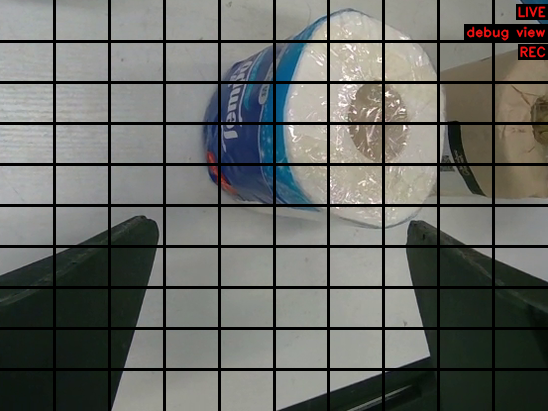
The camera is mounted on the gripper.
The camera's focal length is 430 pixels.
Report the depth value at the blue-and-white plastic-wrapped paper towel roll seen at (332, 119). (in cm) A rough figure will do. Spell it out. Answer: twenty centimetres
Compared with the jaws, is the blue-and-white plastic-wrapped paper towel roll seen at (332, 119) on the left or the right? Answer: right
